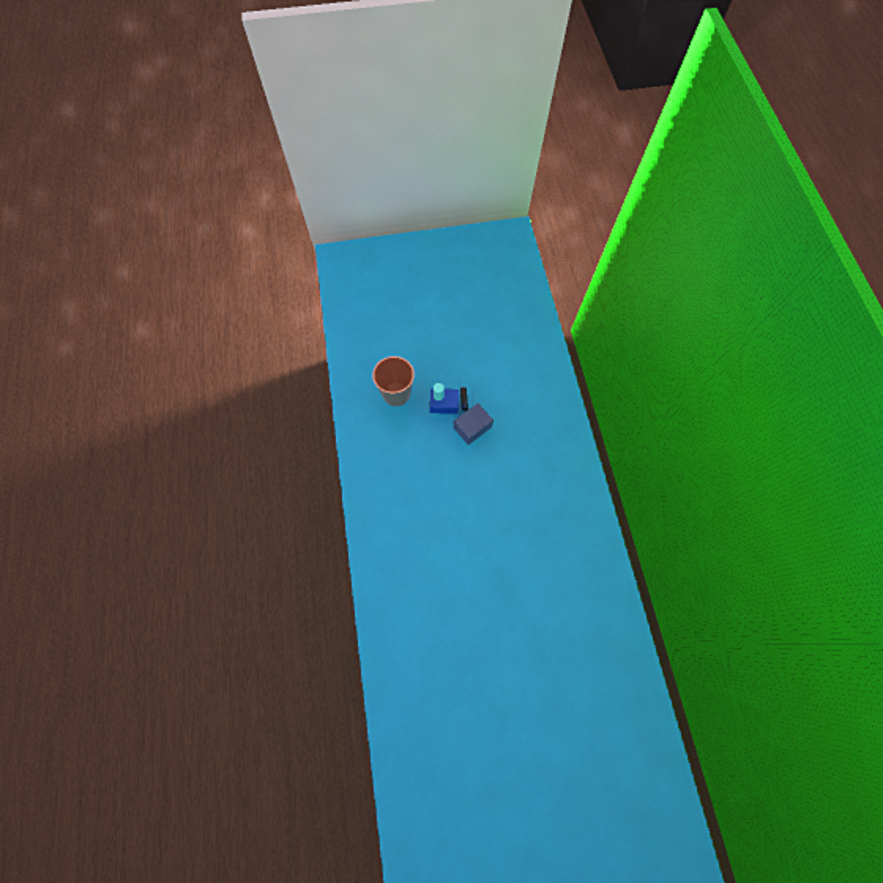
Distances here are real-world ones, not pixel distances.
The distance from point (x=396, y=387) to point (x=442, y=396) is 0.116m.
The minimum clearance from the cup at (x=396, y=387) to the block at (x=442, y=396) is 0.040m.
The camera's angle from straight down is 21 deg.
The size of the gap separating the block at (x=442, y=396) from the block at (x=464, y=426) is 0.019m.
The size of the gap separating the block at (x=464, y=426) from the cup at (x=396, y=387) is 0.110m.
